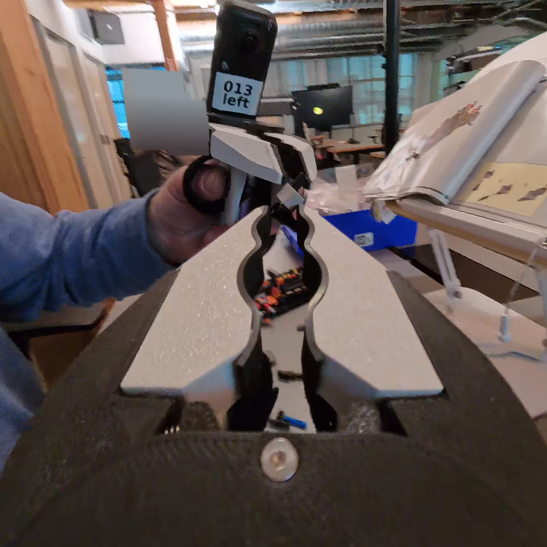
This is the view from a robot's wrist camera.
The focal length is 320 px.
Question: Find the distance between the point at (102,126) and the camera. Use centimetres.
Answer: About 483.9 centimetres.

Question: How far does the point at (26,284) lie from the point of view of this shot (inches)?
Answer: I'd estimate 15.7 inches.

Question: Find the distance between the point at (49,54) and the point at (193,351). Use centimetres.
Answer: I get 507.2 centimetres.

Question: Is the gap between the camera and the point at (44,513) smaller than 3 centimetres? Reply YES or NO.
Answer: NO

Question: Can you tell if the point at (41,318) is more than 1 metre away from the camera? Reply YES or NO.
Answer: NO

